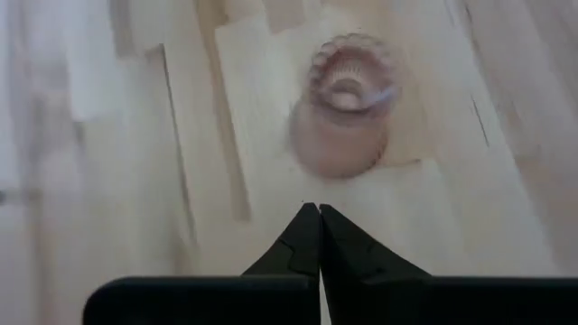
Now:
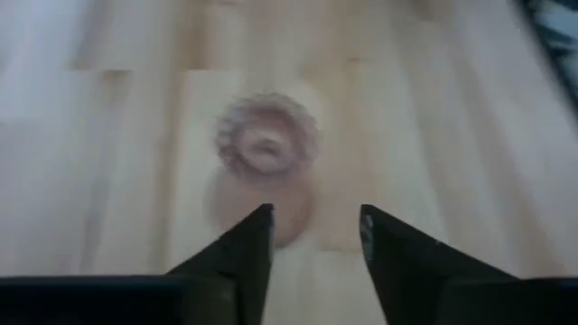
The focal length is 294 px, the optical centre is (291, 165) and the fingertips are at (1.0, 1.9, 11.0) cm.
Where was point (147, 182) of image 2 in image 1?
[212, 141]
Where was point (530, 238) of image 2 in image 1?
out of view
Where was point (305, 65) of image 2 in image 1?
out of view
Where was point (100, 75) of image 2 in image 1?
[142, 57]
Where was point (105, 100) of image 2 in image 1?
[153, 79]
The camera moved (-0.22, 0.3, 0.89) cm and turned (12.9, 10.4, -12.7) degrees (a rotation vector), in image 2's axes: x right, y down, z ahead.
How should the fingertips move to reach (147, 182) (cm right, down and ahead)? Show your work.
Same point in image 1: (212, 141)
Lens distortion: small
Corrected for the turn = (212, 141) rotated by (-12.9, -10.4, 12.7) degrees = (152, 184)
Shift in x = 152 - 147 = 5 px, too small to triangulate
Depth by eye ~ 18.9 cm
Right of the camera = (x - centre x) * depth / focal length = (147 - 291) * 18.9 / 294 = -9.3 cm
Down from the camera = (y - centre y) * depth / focal length = (182 - 165) * 18.9 / 294 = 1.1 cm
Offset = (right, down, depth) - fingertips = (-9.3, 1.1, 18.9) - (1.0, 1.9, 11.0) = (-10.3, -0.8, 7.9) cm
Between the fingers? no
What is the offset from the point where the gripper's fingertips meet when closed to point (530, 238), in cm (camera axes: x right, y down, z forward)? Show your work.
Same point in image 1: out of view, so can't triangulate
Depth by eye ~ 19.9 cm
Right of the camera ~ 16.5 cm
Down from the camera ~ 5.0 cm
Offset = (right, down, depth) - fingertips = (16.5, 5.0, 19.9) - (1.0, 1.9, 11.0) = (15.5, 3.1, 8.9) cm
Between the fingers? no
